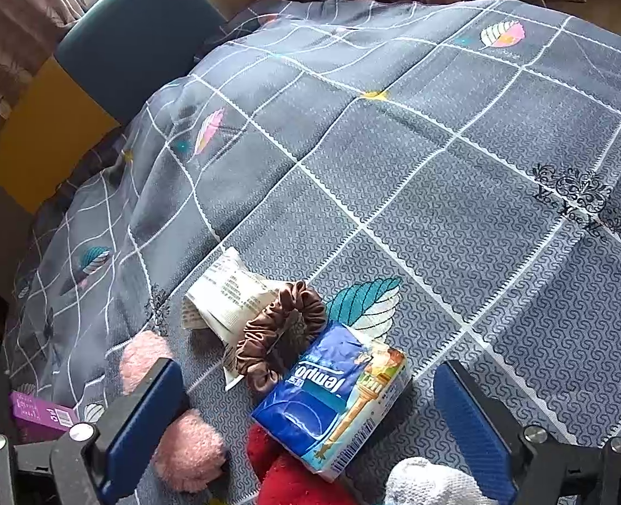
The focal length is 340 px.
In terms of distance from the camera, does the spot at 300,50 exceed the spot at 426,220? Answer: yes
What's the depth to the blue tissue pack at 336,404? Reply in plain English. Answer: The blue tissue pack at 336,404 appears at a camera distance of 155 millimeters.
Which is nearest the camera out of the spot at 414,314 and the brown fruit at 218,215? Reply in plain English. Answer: I don't see the brown fruit anywhere in the frame.
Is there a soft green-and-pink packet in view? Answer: no
